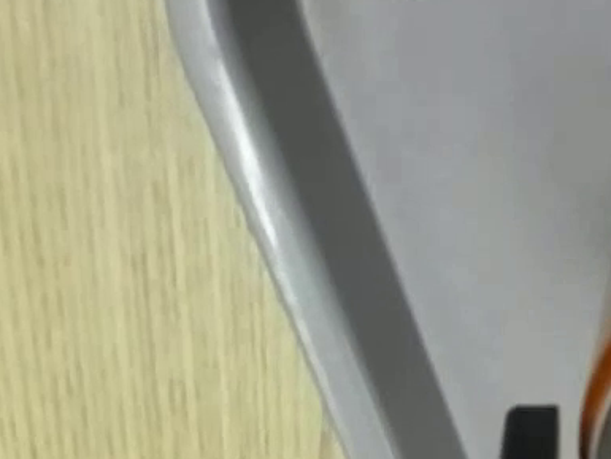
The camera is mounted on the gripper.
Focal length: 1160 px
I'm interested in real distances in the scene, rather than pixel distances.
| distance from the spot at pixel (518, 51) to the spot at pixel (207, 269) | 84 mm |
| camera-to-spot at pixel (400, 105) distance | 237 mm |
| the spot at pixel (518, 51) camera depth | 227 mm |
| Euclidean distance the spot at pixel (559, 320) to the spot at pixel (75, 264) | 106 mm |
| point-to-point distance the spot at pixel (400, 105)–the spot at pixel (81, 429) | 110 mm |
